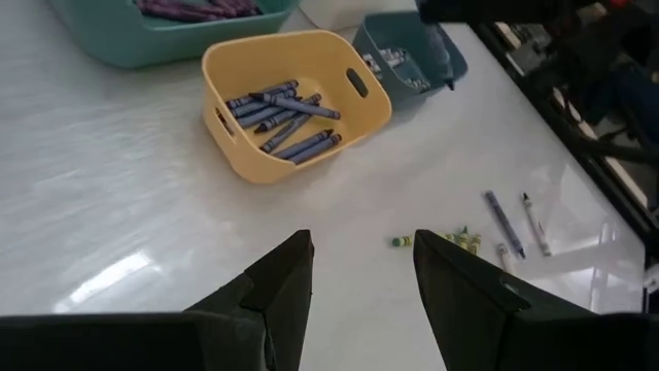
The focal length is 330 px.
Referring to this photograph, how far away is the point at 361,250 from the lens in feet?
0.988

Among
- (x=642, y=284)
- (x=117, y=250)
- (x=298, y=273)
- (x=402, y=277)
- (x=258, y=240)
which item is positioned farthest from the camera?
(x=642, y=284)

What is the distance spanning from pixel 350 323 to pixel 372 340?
0.024 m

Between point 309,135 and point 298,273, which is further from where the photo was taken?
point 309,135

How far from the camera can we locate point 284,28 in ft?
1.229

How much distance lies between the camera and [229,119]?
0.231 metres

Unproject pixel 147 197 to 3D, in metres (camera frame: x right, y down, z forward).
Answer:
(-0.127, 0.006, 0.227)

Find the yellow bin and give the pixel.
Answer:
(293, 103)

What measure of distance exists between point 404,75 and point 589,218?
422 millimetres

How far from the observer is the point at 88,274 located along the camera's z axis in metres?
0.191

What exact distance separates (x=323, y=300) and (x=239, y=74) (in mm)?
196

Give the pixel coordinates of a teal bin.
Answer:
[165,25]

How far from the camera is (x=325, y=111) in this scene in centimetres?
32.7

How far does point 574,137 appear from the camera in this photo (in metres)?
0.633

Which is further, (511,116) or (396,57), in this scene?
(511,116)

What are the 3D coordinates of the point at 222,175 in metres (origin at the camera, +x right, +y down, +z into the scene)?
(-0.087, -0.010, 0.264)

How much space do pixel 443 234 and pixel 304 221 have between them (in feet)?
0.551

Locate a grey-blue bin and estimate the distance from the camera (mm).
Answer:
[406,57], 465 mm

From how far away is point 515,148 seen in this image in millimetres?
545

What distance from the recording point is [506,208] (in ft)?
1.490
